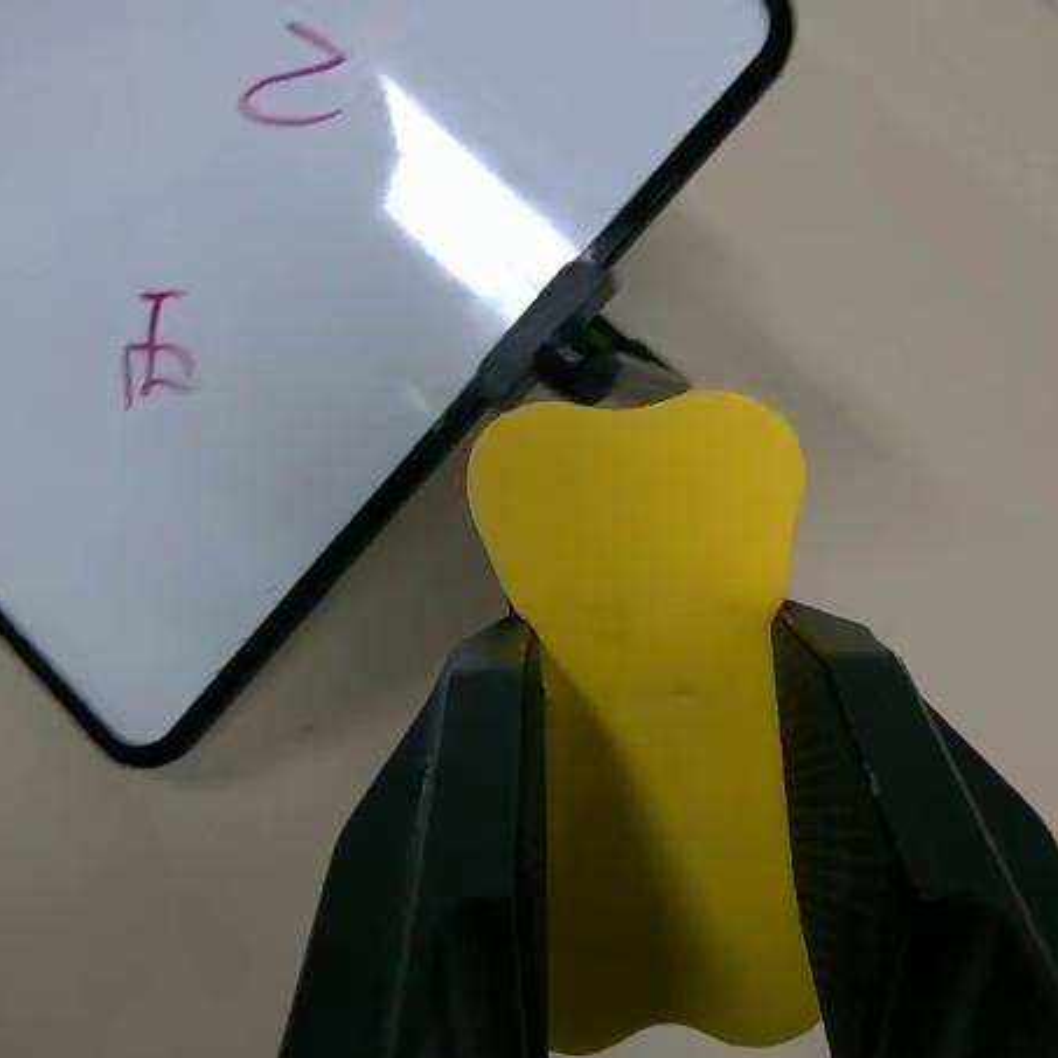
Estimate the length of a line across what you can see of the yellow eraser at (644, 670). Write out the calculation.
True size ≈ 6.2 cm
Endpoints: (632, 407), (662, 1023)
Apparent size = sqrt((662 - 632)^2 + (1023 - 407)^2) = 617 px
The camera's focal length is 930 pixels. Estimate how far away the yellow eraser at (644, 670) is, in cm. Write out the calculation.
Distance from the camera = focal length * true size / apparent size = 930 * 6.2 / 617 = 9.3 cm
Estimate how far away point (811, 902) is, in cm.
8.1
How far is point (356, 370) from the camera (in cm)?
18.9
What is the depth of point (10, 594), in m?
0.201
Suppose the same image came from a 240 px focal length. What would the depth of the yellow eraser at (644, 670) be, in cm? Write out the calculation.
Distance from the camera = focal length * true size / apparent size = 240 * 6.2 / 617 = 2.4 cm
